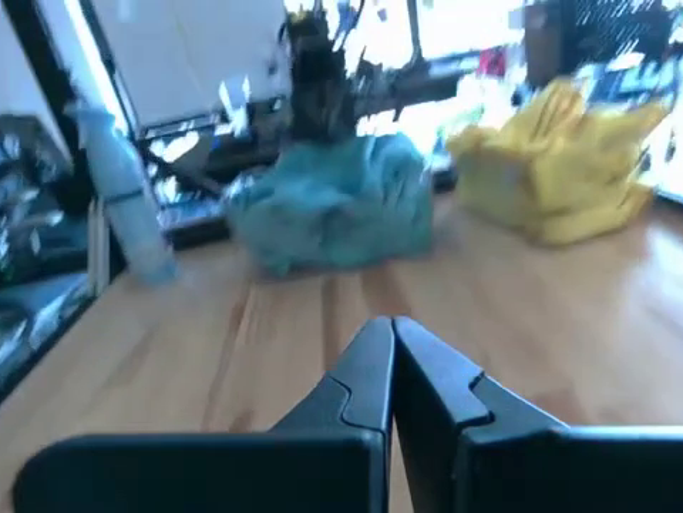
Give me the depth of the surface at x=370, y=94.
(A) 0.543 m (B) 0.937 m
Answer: A
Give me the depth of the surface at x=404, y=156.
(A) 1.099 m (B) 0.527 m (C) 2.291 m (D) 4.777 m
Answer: B
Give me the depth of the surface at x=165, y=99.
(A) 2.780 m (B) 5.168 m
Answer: A
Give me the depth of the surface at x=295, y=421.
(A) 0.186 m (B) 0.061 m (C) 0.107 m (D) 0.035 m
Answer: B
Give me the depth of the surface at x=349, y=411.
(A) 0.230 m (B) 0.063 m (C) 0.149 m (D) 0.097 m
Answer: B
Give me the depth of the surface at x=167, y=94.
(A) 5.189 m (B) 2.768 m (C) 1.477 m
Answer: B
